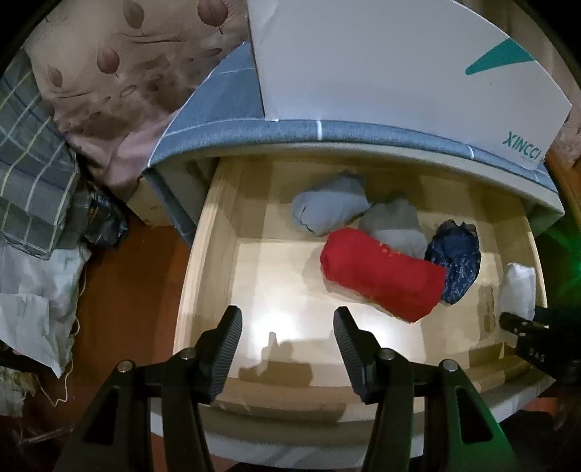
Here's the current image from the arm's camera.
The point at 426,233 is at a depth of 25.6 centimetres.
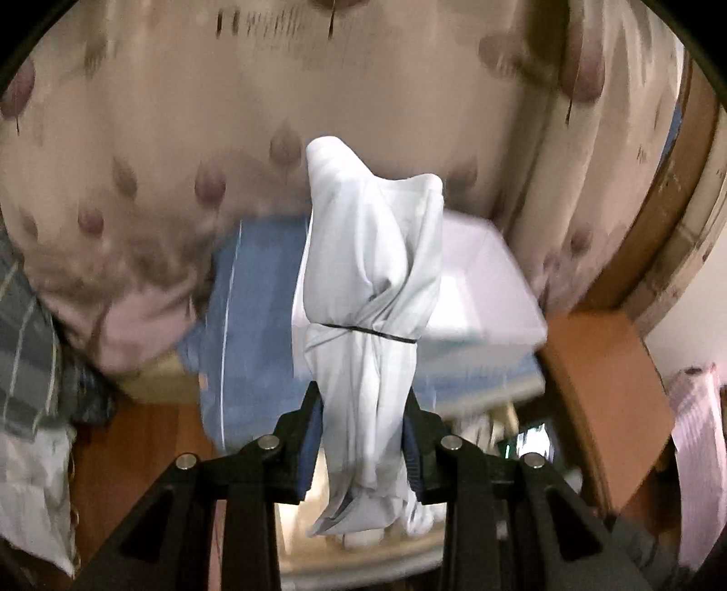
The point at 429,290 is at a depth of 9.9 centimetres.
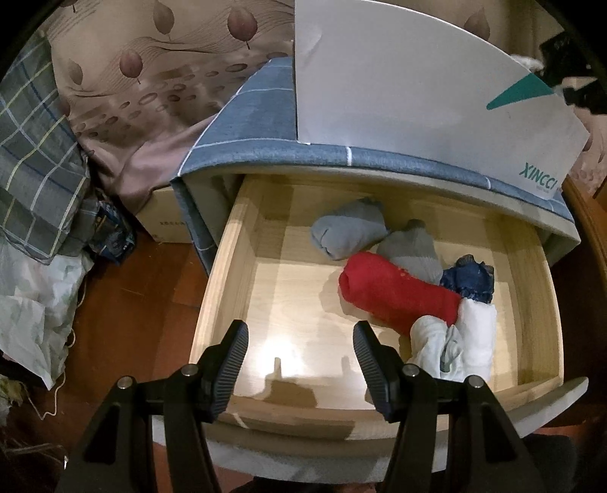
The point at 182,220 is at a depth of 56.6 centimetres.
